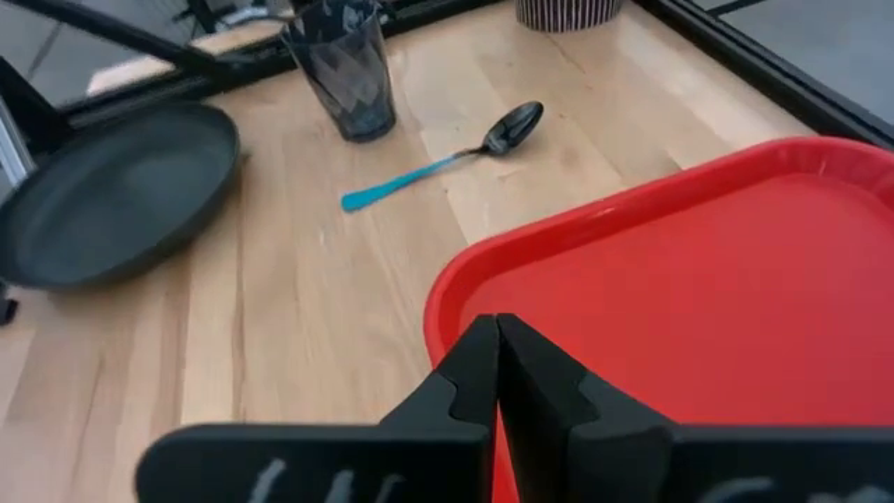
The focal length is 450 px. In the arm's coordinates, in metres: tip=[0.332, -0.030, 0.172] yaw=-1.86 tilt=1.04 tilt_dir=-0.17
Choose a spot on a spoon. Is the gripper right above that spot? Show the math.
Spoon: at (513, 126)
Where the gripper would land: (532, 486)
Error right in the image ≈ 0.016 m, ignoring height (the point only appears left of the landing spot because of the viewpoint)
Error up in the image ≈ 0.286 m
Image right, in the arm's axes = (cos(yaw), sin(yaw)) = (cos(-1.86), sin(-1.86)) = (-0.285, -0.958)
Image up, in the arm's axes = (-sin(yaw), cos(yaw)) = (0.958, -0.285)
Move = error right × image right + error up × image up = 0.016 × (-0.285, -0.958) + 0.286 × (0.958, -0.285) = (0.269, -0.097) m
Goal = tip + move = (0.332, -0.030) + (0.269, -0.097) = (0.601, -0.127) m
Distance to move = √(0.269² + (-0.097)²) = 0.286 m
Lined up (within 0.02 m)? 0.286 ≥ 0.02, so no
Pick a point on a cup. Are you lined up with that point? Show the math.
Cup: at (333, 55)
Where the gripper would land: (532, 486)
Error right in the image ≈ -0.128 m
Error up in the image ≈ 0.320 m
Image right, in the arm's axes = (cos(yaw), sin(yaw)) = (cos(-1.86), sin(-1.86)) = (-0.285, -0.958)
Image up, in the arm's axes = (-sin(yaw), cos(yaw)) = (0.958, -0.285)
Move = error right × image right + error up × image up = -0.128 × (-0.285, -0.958) + 0.320 × (0.958, -0.285) = (0.343, 0.031) m
Goal = tip + move = (0.332, -0.030) + (0.343, 0.031) = (0.675, 0.001) m
Distance to move = √(0.343² + 0.031²) = 0.344 m
Lined up (within 0.02 m)? 0.344 ≥ 0.02, so no
